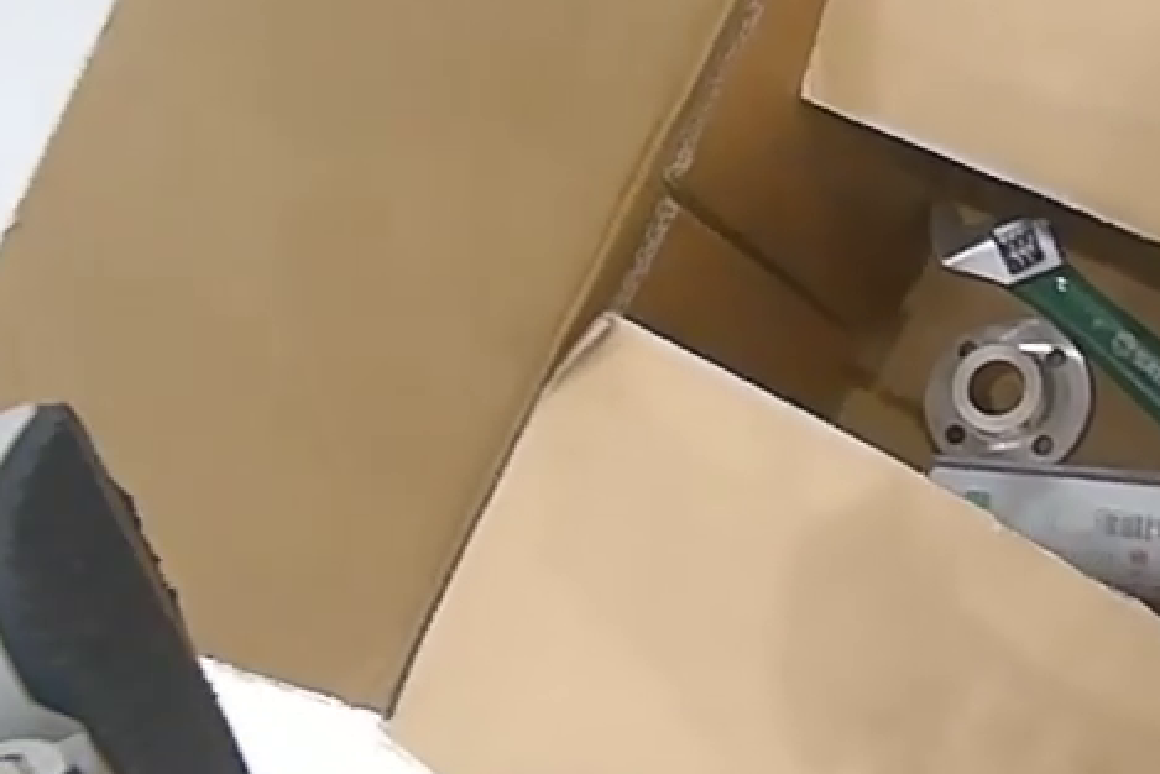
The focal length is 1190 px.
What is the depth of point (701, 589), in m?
0.266
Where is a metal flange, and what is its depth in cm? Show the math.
Location: (1002, 389)
Opposite edges: (923, 393), (1096, 393)
Size in pixels = 1096 − 923 = 173 px
Real size ≈ 5.5 cm
Depth = focal length × real size ÷ size in pixels = 1190 × 5.5 ÷ 173 = 37.8 cm
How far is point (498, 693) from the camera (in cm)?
28.4
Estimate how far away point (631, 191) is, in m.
0.292
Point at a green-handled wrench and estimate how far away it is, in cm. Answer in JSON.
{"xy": [1146, 362], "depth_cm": 35.8}
